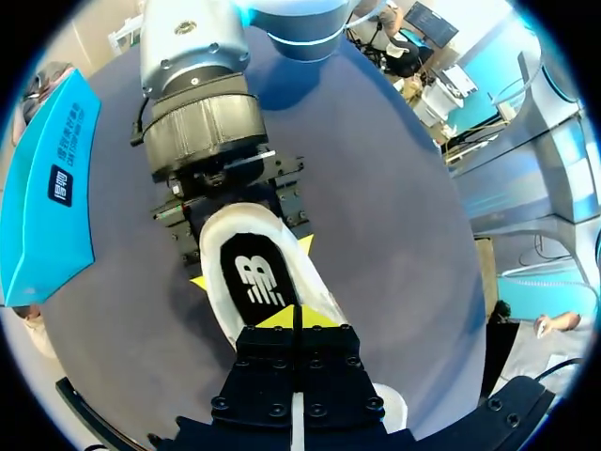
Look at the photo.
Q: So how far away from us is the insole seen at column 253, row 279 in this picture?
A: About 18 cm.
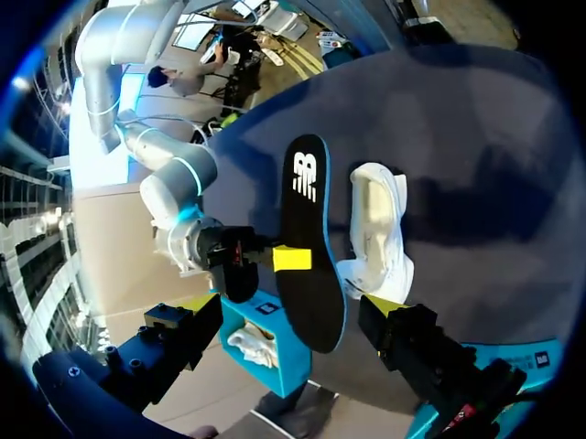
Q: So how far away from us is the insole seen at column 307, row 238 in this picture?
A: About 20 cm.
